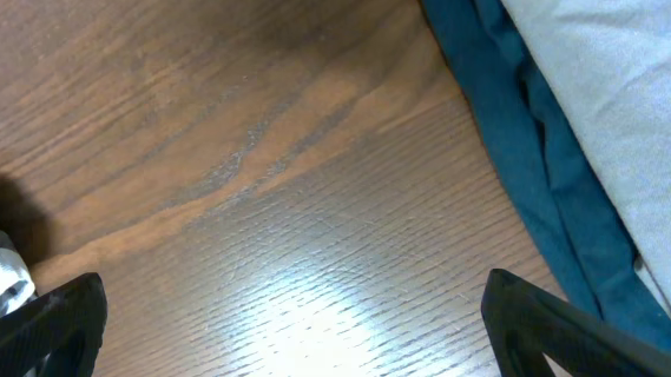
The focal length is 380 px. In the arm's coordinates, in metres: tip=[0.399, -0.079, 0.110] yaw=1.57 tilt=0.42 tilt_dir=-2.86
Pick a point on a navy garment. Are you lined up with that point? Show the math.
Navy garment: at (556, 190)
Going straight down, the gripper lands at: (319, 220)
Error right in the picture ≈ 0.120 m
Error up in the picture ≈ 0.020 m
Picture right, in the arm's axes = (cos(yaw), sin(yaw)) = (cos(1.57), sin(1.57)) = (0.001, 1.000)
Picture up, in the arm's axes = (-sin(yaw), cos(yaw)) = (-1.000, 0.001)
Move = error right · picture right + error up · picture up = 0.120 · (0.001, 1.000) + 0.020 · (-1.000, 0.001) = (-0.020, 0.120) m
Goal = tip + move = (0.399, -0.079) + (-0.020, 0.120) = (0.379, 0.041) m
Length of the move = √((-0.020)² + 0.120²) = 0.122 m
Lined up (within 0.02 m)? 0.122 ≥ 0.02, so no
